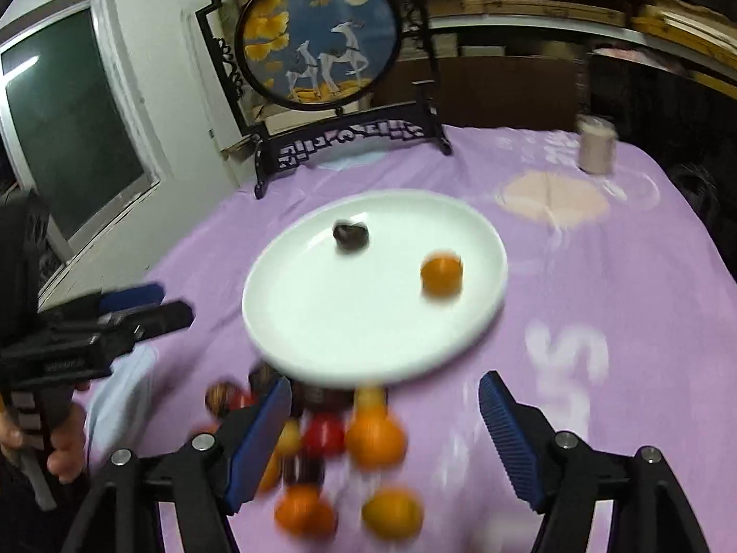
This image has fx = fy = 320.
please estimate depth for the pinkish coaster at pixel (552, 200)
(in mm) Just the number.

371

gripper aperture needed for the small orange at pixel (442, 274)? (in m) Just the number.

0.037

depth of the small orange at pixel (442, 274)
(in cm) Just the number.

26.8

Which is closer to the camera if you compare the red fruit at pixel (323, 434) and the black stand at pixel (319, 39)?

red fruit

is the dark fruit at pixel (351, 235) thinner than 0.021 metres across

No.

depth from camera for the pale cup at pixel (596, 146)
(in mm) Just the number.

380

